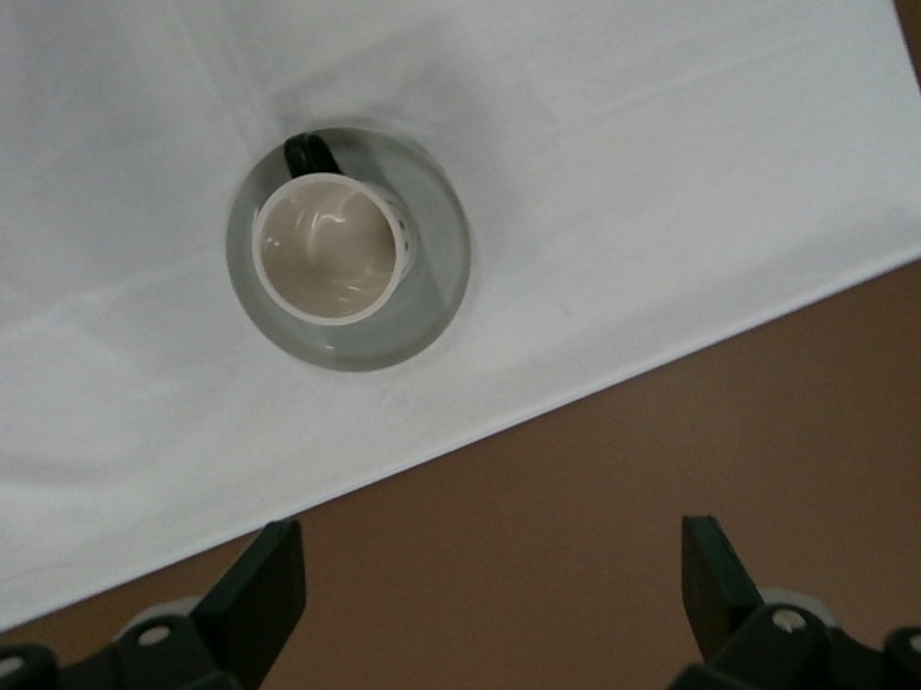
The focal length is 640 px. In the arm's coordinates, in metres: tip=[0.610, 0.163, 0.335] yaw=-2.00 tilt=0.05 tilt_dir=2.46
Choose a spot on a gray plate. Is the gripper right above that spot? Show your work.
Gray plate: pixel (419, 312)
Going straight down, the gripper lands at: (522, 300)
Gap right in the picture: about -0.079 m
Gap up in the picture: about -0.008 m
Picture right, in the arm's axes = (cos(yaw), sin(yaw)) = (cos(-2.00), sin(-2.00)) = (-0.416, -0.909)
Picture up, in the arm's axes = (-sin(yaw), cos(yaw)) = (0.909, -0.416)
Move = gap right * picture right + gap up * picture up = -0.079 * (-0.416, -0.909) + (-0.008) * (0.909, -0.416) = (0.026, 0.075) m
New position = tip + move = (0.610, 0.163) + (0.026, 0.075) = (0.636, 0.238) m
Length of the move = sqrt(0.026^2 + 0.075^2) = 0.079 m
Lined up (within 0.02 m)? 0.079 >= 0.02, so no
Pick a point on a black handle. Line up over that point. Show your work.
Black handle: pixel (307, 155)
Going straight down, the gripper lands at: (522, 300)
Gap right in the picture: about -0.137 m
Gap up in the picture: about 0.110 m
Picture right, in the arm's axes = (cos(yaw), sin(yaw)) = (cos(-2.00), sin(-2.00)) = (-0.416, -0.909)
Picture up, in the arm's axes = (-sin(yaw), cos(yaw)) = (0.909, -0.416)
Move = gap right * picture right + gap up * picture up = -0.137 * (-0.416, -0.909) + 0.110 * (0.909, -0.416) = (0.157, 0.079) m
New position = tip + move = (0.610, 0.163) + (0.157, 0.079) = (0.767, 0.242) m
Length of the move = sqrt(0.157^2 + 0.079^2) = 0.176 m
Lined up already (within 0.02 m)? 0.176 >= 0.02, so no
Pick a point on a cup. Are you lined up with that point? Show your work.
Cup: pixel (334, 238)
Going straight down, the gripper lands at: (522, 300)
Gap right in the picture: about -0.141 m
Gap up in the picture: about 0.051 m
Picture right, in the arm's axes = (cos(yaw), sin(yaw)) = (cos(-2.00), sin(-2.00)) = (-0.416, -0.909)
Picture up, in the arm's axes = (-sin(yaw), cos(yaw)) = (0.909, -0.416)
Move = gap right * picture right + gap up * picture up = -0.141 * (-0.416, -0.909) + 0.051 * (0.909, -0.416) = (0.105, 0.107) m
New position = tip + move = (0.610, 0.163) + (0.105, 0.107) = (0.715, 0.270) m
Length of the move = sqrt(0.105^2 + 0.107^2) = 0.150 m
Lined up (within 0.02 m)? 0.150 >= 0.02, so no
